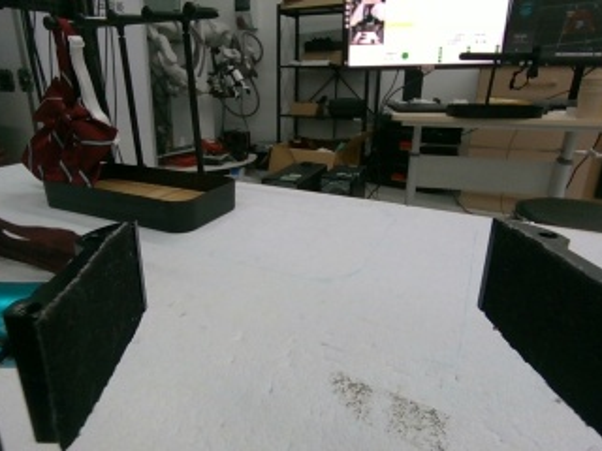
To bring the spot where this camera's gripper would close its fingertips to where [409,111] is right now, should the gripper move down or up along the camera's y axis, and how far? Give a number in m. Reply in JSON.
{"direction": "up", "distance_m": 0.407}

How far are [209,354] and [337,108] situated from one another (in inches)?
115.58

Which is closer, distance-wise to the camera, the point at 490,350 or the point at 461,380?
the point at 461,380

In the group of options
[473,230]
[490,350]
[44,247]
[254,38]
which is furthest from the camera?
[254,38]

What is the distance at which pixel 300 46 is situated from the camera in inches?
124.85

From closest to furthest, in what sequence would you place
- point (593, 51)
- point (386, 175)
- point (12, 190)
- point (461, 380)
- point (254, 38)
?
point (461, 380) → point (12, 190) → point (593, 51) → point (386, 175) → point (254, 38)

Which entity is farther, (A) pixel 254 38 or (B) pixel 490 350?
(A) pixel 254 38

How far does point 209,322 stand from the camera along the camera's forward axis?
23.3 cm

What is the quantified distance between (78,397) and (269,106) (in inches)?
136.70

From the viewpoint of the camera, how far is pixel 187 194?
0.442m

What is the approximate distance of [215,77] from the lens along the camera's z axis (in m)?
3.071

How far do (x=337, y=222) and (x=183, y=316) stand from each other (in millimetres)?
197

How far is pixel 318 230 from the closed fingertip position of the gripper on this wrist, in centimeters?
26.3

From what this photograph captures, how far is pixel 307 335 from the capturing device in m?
0.226

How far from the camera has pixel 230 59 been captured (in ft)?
10.045

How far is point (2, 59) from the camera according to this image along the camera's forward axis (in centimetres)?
169.3

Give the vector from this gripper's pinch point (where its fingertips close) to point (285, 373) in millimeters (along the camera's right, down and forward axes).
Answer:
(-8, 65, 84)

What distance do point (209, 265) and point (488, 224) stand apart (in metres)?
0.267

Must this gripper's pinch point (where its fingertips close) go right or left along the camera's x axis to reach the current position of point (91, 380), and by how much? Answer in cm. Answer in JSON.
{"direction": "left", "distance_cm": 3.8}

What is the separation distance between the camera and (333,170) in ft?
6.501

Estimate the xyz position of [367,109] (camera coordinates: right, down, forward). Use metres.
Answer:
(0.468, -0.823, 2.952)

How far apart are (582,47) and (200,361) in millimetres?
1845

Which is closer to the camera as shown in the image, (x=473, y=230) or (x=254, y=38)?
(x=473, y=230)

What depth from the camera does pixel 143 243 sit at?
1.109 ft

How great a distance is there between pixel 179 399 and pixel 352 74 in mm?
3299

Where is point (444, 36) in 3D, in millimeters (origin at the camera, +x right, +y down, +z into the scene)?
(547, -724, 1604)

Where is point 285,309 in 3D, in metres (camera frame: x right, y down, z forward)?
(-0.010, 0.051, 0.250)
